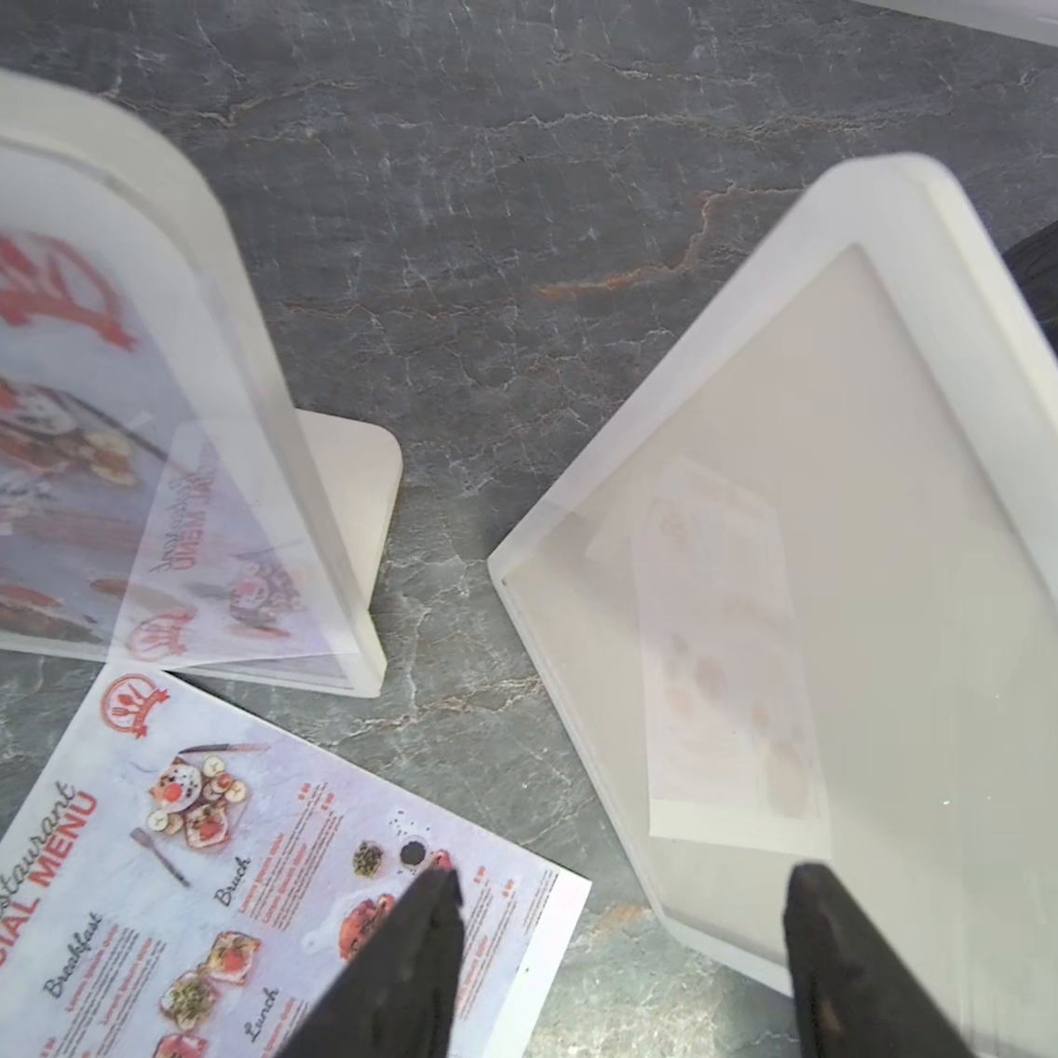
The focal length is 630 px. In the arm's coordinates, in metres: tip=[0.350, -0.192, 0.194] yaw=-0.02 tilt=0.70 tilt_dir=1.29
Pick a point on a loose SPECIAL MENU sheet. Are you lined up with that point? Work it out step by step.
Loose SPECIAL MENU sheet: at (173, 872)
Spot straight below the gripper: (521, 765)
Error right in the image ≈ -0.130 m
Error up in the image ≈ -0.034 m
Image right, in the arm's axes = (cos(yaw), sin(yaw)) = (cos(-0.02), sin(-0.02)) = (1.000, -0.020)
Image up, in the arm's axes = (-sin(yaw), cos(yaw)) = (0.020, 1.000)
Move = error right · image right + error up · image up = -0.130 · (1.000, -0.020) + (-0.034) · (0.020, 1.000) = (-0.131, -0.031) m
Goal = tip + move = (0.350, -0.192) + (-0.131, -0.031) = (0.219, -0.223) m
Length of the move = √((-0.131)² + (-0.031)²) = 0.135 m
Lined up (within 0.02 m)? 0.135 ≥ 0.02, so no
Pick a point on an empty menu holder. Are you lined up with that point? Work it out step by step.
Empty menu holder: at (870, 580)
Spot straight below the gripper: (521, 765)
Error right in the image ≈ 0.052 m
Error up in the image ≈ 0.049 m
Image right, in the arm's axes = (cos(yaw), sin(yaw)) = (cos(-0.02), sin(-0.02)) = (1.000, -0.020)
Image up, in the arm's axes = (-sin(yaw), cos(yaw)) = (0.020, 1.000)
Move = error right · image right + error up · image up = 0.052 · (1.000, -0.020) + 0.049 · (0.020, 1.000) = (0.053, 0.048) m
Goal = tip + move = (0.350, -0.192) + (0.053, 0.048) = (0.403, -0.144) m
Length of the move = √(0.053² + 0.048²) = 0.072 m
Lined up (within 0.02 m)? 0.072 ≥ 0.02, so no
